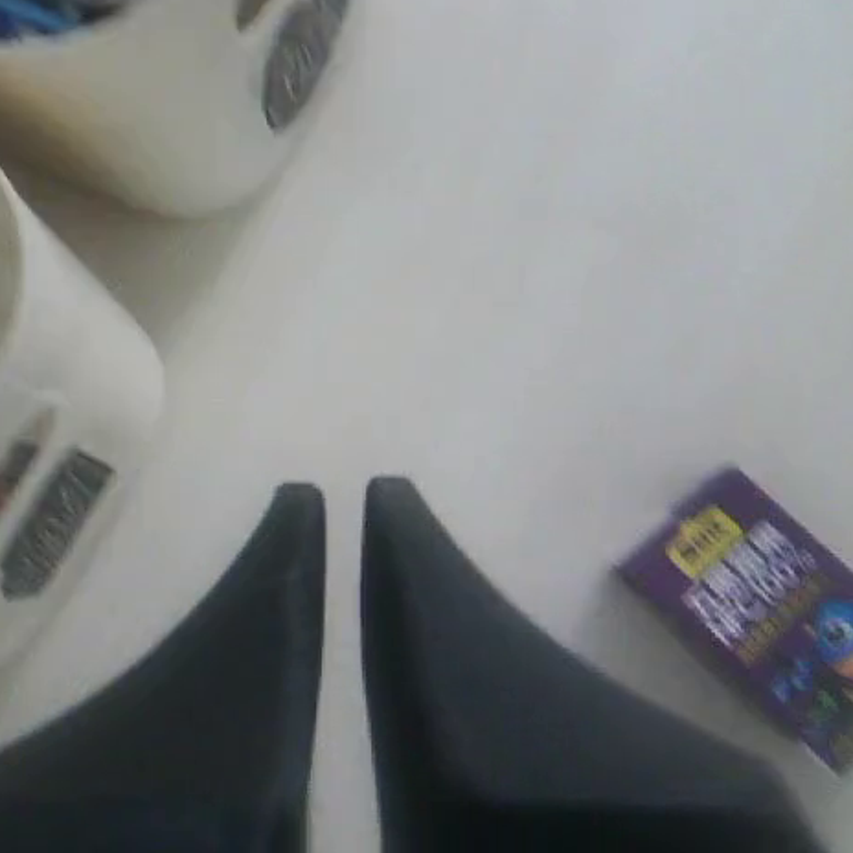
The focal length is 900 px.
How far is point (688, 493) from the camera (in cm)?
31.4
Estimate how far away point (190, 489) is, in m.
0.34
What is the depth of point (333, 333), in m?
0.34
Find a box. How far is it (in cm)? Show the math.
Pixel: (760, 596)
Edges: (729, 677), (837, 560)
Size in pixels = sqrt((837 - 729)^2 + (677 - 560)^2) = 159 px
Physical size: about 4.8 cm
Depth = focal length * physical size / size in pixels = 900 * 4.8 / 159 = 27.2 cm
